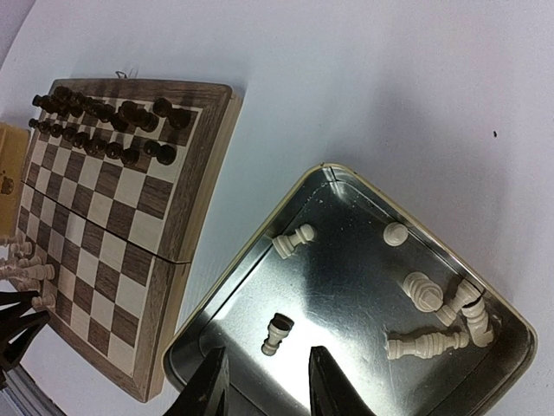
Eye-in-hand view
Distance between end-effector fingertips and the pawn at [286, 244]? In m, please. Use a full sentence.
The pawn at [286, 244] sits 0.112 metres from the gripper's fingertips.

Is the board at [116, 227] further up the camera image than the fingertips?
Yes.

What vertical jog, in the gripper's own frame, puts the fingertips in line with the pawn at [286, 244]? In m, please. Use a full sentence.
The up/down move of the end effector in its own frame that lines it up with the pawn at [286, 244] is 0.024 metres down.

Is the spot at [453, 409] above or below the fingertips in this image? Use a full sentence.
In the image, the spot at [453, 409] is below the fingertips.

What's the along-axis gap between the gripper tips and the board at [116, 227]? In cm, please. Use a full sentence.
Along where the gripper points, the separation between its tips and the board at [116, 227] is 14.5 centimetres.

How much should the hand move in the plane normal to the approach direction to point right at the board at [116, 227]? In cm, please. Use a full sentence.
Aligning the claw with the board at [116, 227] in the gripper's frame takes 13.2 centimetres left and 3.1 centimetres down.

